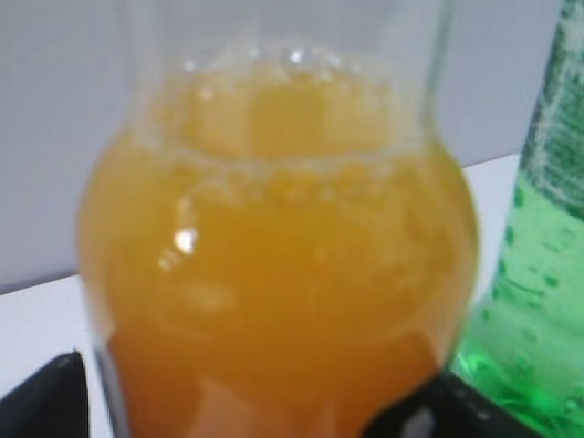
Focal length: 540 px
[request] How far is the green bottle in front of your fingers, counting only the gripper's forward direction?
A. 35 millimetres
B. 25 millimetres
[reply] A
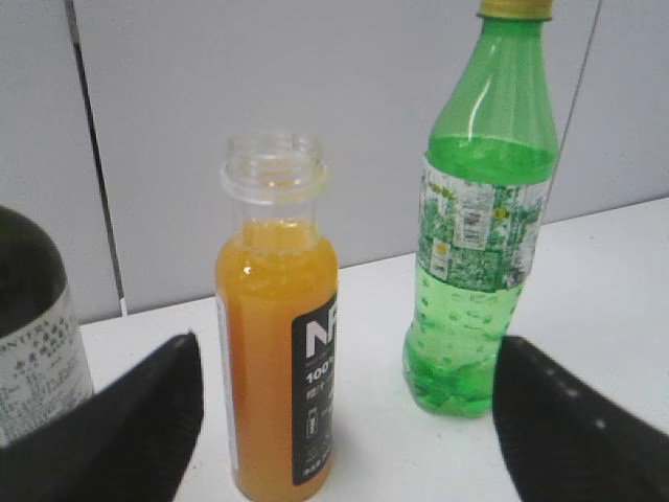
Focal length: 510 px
[request] How far is the bottle at (491, 156) in front of your fingers, counting only the gripper's forward direction?
A. 132 millimetres
B. 279 millimetres
[reply] A
